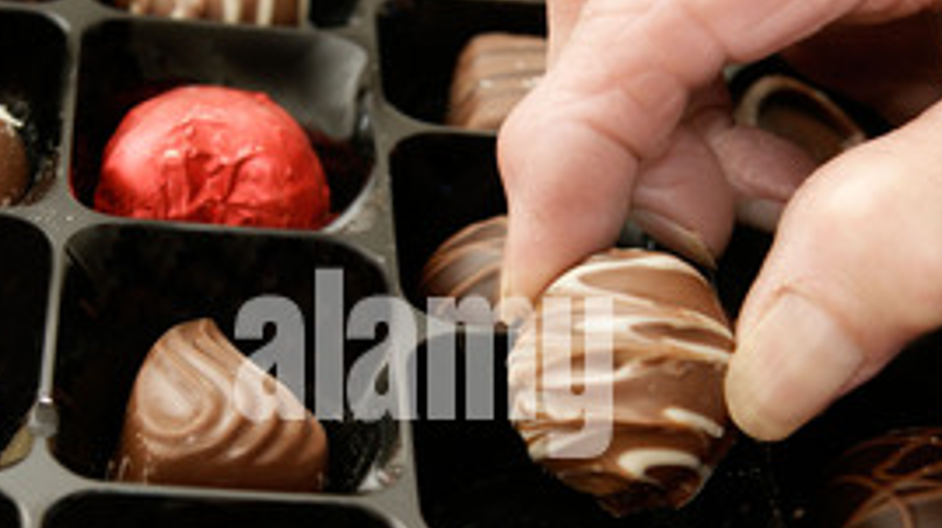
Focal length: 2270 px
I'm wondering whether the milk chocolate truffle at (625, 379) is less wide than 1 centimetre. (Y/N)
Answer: N
